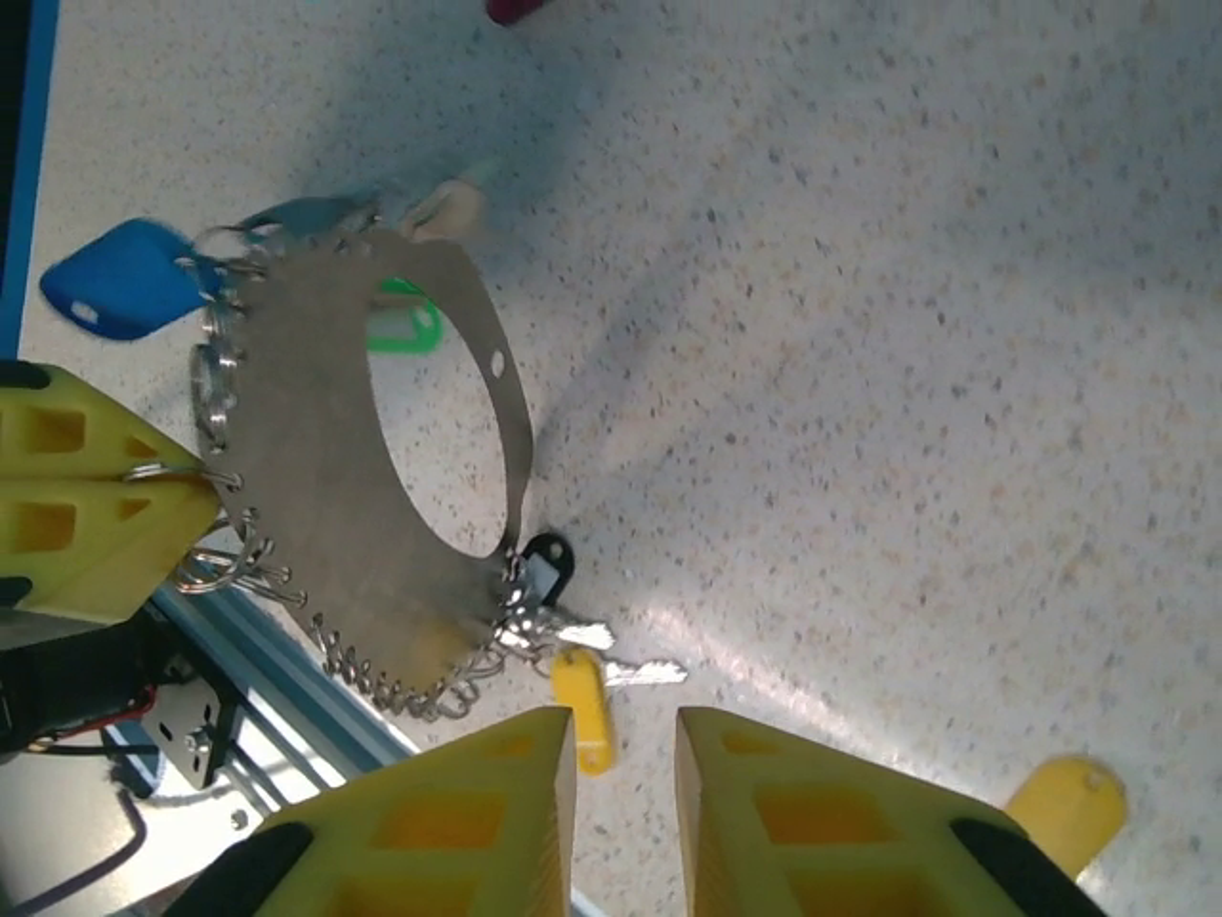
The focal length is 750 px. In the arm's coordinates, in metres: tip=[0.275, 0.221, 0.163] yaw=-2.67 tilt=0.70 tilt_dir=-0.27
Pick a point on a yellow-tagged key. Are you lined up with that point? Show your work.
Yellow-tagged key: pixel (575, 667)
Where the gripper would land if lowered vertically: (893, 576)
Offset right in the image: about -0.114 m
Offset up in the image: about -0.041 m
Image right, in the arm's axes = (cos(yaw), sin(yaw)) = (cos(-2.67), sin(-2.67)) = (-0.891, -0.454)
Image up, in the arm's axes = (-sin(yaw), cos(yaw)) = (0.454, -0.891)
Move = offset right * image right + offset up * image up = -0.114 * (-0.891, -0.454) + (-0.041) * (0.454, -0.891) = (0.083, 0.088) m
Target = tip + move = (0.275, 0.221) + (0.083, 0.088) = (0.358, 0.309) m
Distance to move = sqrt(0.083^2 + 0.088^2) = 0.121 m
Lined up (within 0.02 m)? 0.121 >= 0.02, so no
